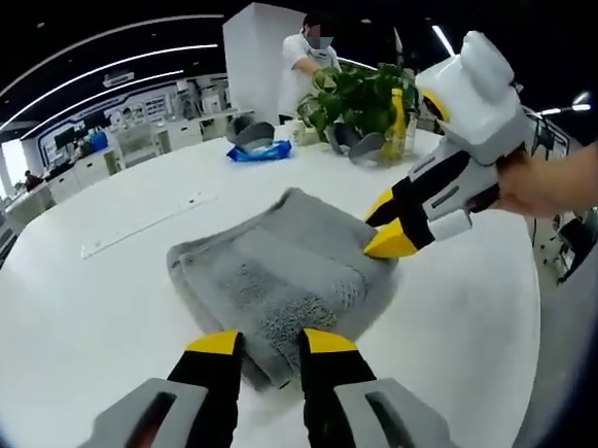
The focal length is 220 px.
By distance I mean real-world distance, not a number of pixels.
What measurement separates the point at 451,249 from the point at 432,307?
116 mm

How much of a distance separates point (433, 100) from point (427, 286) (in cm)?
18.3

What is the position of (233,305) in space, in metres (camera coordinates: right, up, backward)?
(-0.044, -0.055, -0.135)

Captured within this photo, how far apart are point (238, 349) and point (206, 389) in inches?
1.27

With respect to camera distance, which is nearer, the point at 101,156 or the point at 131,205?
the point at 131,205

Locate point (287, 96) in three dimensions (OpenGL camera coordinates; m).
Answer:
(-0.061, 0.888, -1.332)

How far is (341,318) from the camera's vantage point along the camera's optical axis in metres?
0.14

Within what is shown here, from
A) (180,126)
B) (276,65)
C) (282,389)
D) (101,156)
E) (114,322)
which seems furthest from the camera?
(276,65)

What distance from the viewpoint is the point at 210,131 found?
3.65 metres

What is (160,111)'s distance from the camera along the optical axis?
4482mm

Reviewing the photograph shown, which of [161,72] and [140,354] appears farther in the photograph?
[161,72]

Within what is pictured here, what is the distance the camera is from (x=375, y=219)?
213 millimetres

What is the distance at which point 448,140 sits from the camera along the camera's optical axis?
15.2 centimetres

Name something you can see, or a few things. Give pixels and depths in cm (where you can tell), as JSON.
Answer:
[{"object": "folded towel", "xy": [277, 285], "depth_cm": 15.1}, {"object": "table", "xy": [81, 312]}]

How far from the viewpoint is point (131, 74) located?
3473 millimetres

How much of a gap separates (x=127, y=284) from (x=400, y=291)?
31.4cm

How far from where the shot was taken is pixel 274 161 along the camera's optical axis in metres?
0.55

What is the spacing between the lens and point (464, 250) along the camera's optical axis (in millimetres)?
247
